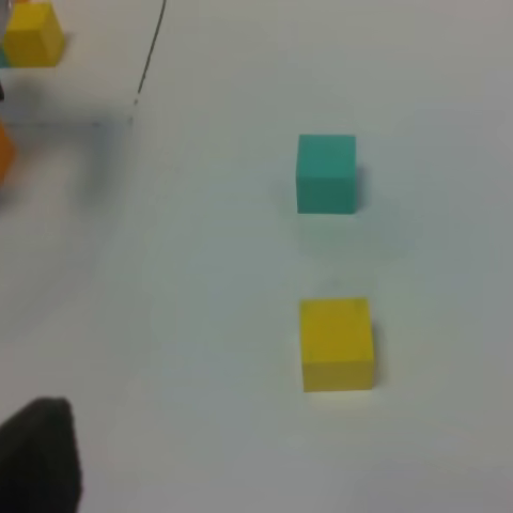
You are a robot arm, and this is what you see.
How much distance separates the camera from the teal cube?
Approximately 43.2 cm.
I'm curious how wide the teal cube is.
Approximately 4.1 cm.
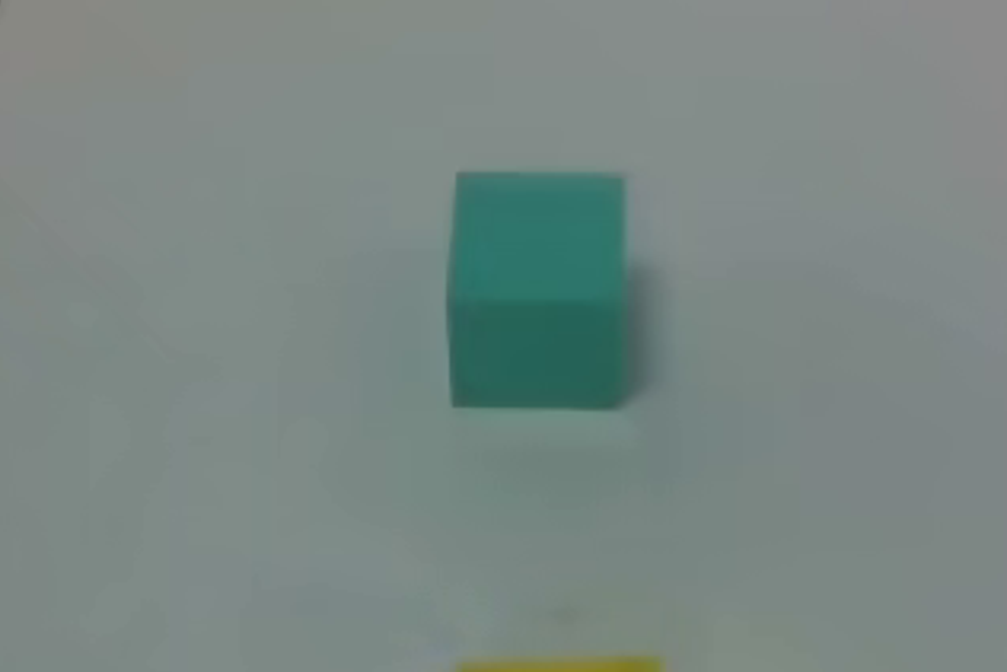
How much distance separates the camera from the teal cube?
Approximately 43.1 cm.
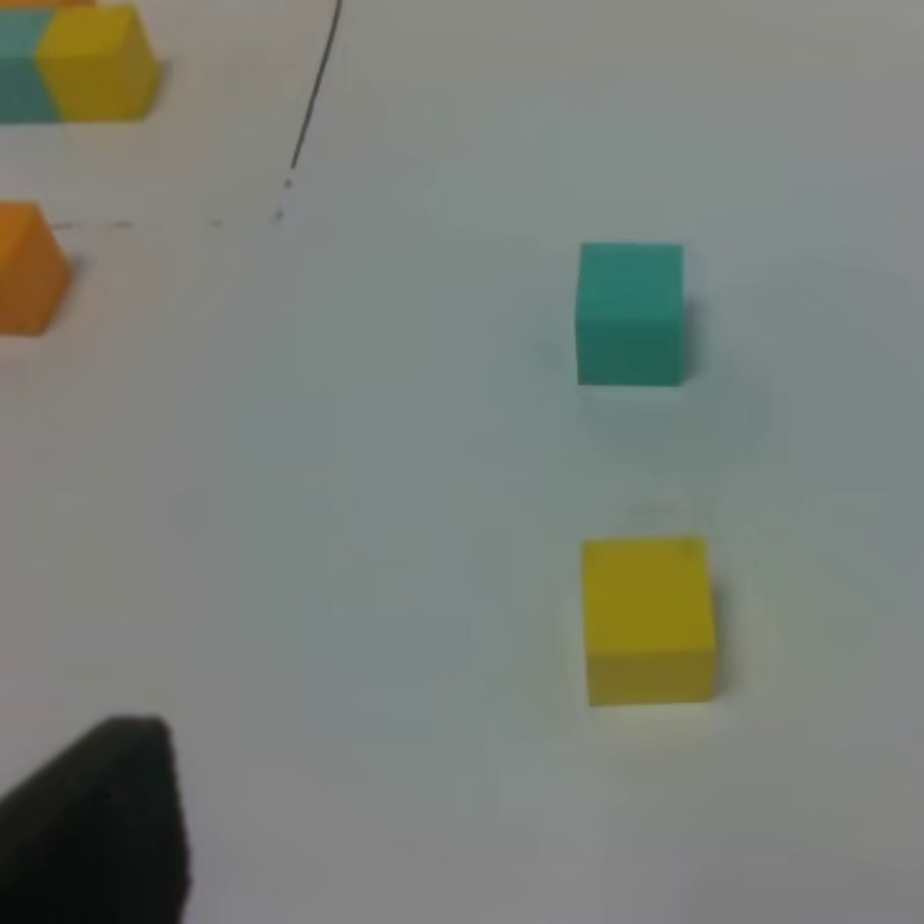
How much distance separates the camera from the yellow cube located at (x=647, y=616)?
Approximately 35.5 cm.
